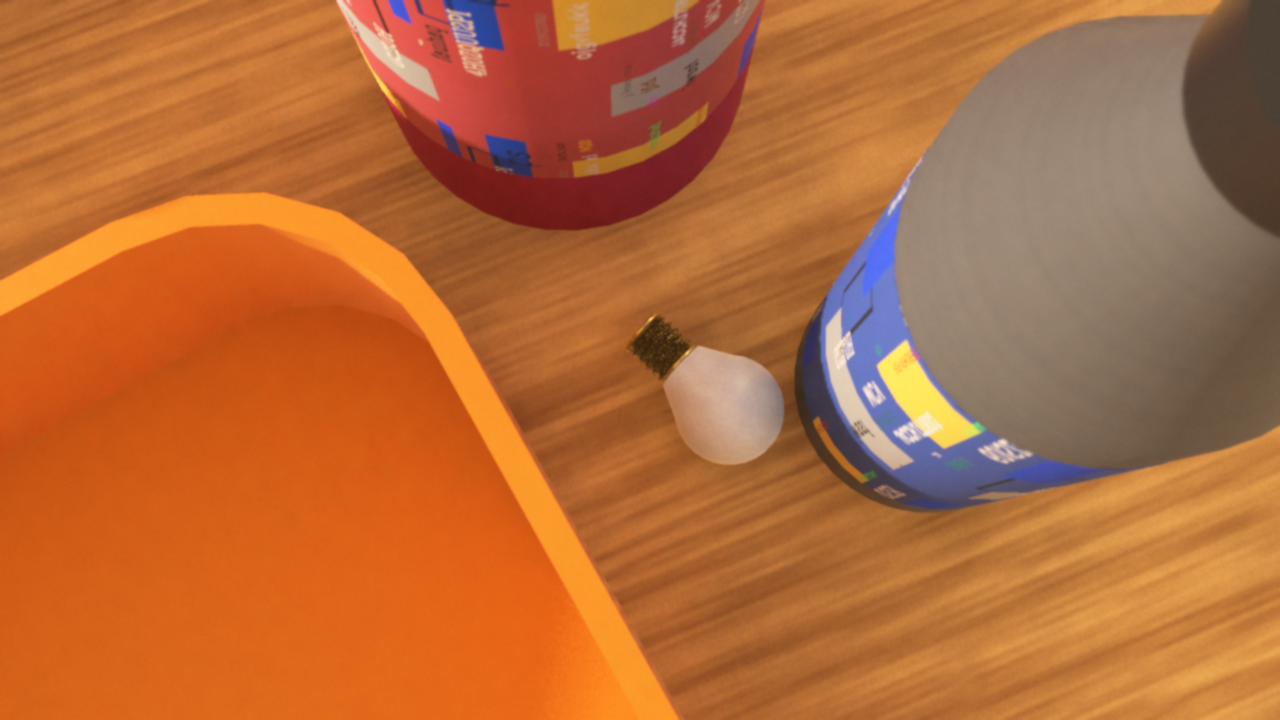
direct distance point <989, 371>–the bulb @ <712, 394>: 113 mm
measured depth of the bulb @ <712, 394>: 274 mm
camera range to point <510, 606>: 286 mm
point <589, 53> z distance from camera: 205 mm
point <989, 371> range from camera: 165 mm
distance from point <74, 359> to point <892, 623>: 185 mm
